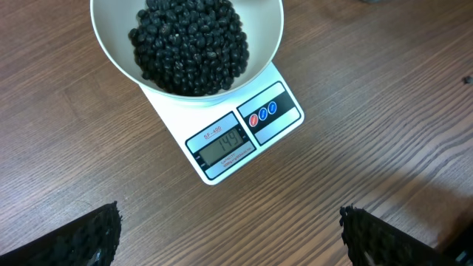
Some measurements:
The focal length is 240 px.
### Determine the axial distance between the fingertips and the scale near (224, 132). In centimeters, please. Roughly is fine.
18 cm

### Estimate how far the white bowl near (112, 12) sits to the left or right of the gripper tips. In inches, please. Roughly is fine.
5 in to the left

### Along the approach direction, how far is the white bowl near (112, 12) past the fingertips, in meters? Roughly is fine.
0.18 m

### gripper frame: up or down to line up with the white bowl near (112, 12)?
up

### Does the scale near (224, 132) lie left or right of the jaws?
left

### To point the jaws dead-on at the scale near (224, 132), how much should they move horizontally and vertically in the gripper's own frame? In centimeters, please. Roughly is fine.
2 cm to the left, 5 cm down

